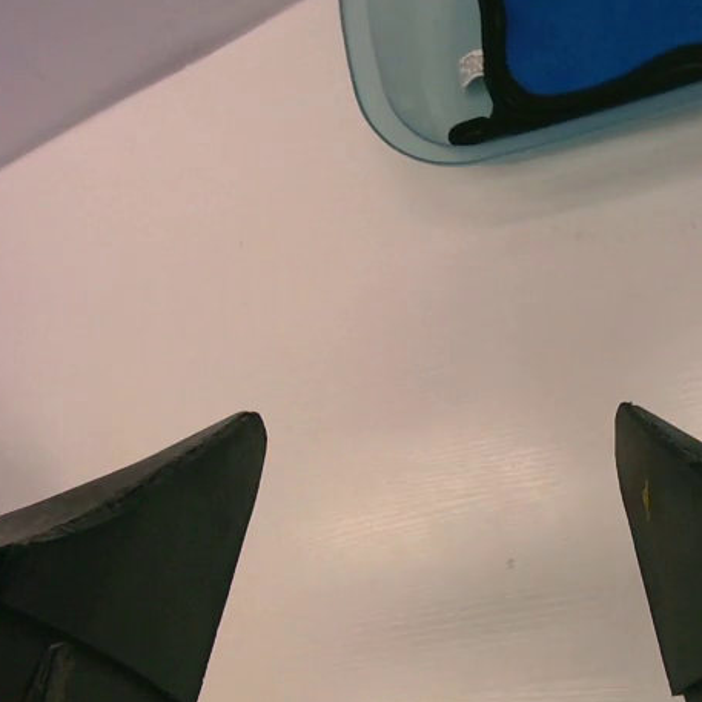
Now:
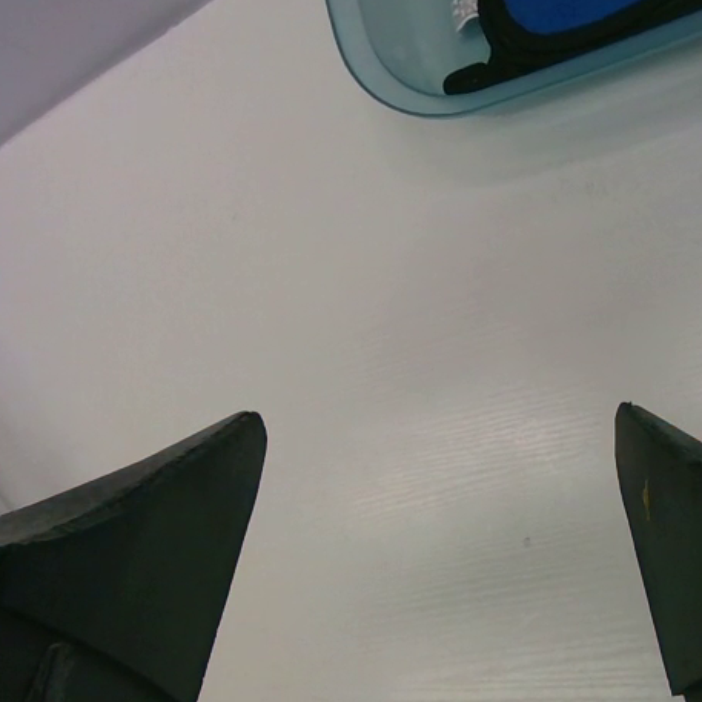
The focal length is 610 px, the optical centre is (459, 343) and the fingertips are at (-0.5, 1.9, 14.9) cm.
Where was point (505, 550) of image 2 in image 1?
[490, 572]
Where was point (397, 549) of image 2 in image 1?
[384, 569]
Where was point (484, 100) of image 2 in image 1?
[486, 152]
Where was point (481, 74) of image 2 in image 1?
[484, 127]
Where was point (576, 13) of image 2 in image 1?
[572, 79]
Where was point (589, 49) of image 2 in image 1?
[582, 113]
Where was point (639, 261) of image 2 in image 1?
[623, 304]
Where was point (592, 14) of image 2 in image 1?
[585, 82]
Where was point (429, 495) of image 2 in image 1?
[418, 517]
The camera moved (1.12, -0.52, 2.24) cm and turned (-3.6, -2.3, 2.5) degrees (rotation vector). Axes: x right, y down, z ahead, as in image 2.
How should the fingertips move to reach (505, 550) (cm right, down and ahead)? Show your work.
Same point in image 1: (490, 572)
Lens distortion: small
With the camera's turn undone = (490, 572) rotated by (3.6, 2.3, -2.5) degrees = (523, 528)
Disparity in y = 528 - 550 = -22 px
Pixels from centre = 528 - 343 = 185 px
Depth = (focal length * move down - pixels from centre * move ahead) / disparity = (610 * (-0.52) - 185 * 2.24) / (-22) = (-317.2 - 414.4) / (-22) = -731.6 / (-22) = 33.3 cm
Right of the camera = (x - centre x) * depth / focal length = (505 - 459) * 33.3 / 610 = 2.5 cm
Down from the camera = (y - centre y) * depth / focal length = (550 - 343) * 33.3 / 610 = 11.3 cm
From the fingertips = (right, down, depth) - fingertips = (2.5, 11.3, 33.3) - (-0.5, 1.9, 14.9) = (3.0, 9.4, 18.4) cm
Between the fingers? no
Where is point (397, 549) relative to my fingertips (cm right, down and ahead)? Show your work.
Same point in image 1: (384, 569)
Lens distortion: small
With the camera's turn undone = (384, 569) rotated by (3.6, 2.3, -2.5) degrees = (419, 528)
Disparity in x = 419 - 397 = 22 px
Pixels from centre = 419 - 459 = -40 px
Depth = (focal length * move right - pixels from centre * move ahead) / disparity = (610 * 1.12 - (-40) * 2.24) / 22 = (683.2 - (-89.6)) / 22 = 772.8 / 22 = 35.1 cm
Right of the camera = (x - centre x) * depth / focal length = (397 - 459) * 35.1 / 610 = -3.6 cm
Down from the camera = (y - centre y) * depth / focal length = (549 - 343) * 35.1 / 610 = 11.9 cm
From the fingertips = (right, down, depth) - fingertips = (-3.6, 11.9, 35.1) - (-0.5, 1.9, 14.9) = (-3.1, 10.0, 20.2) cm
Between the fingers? no
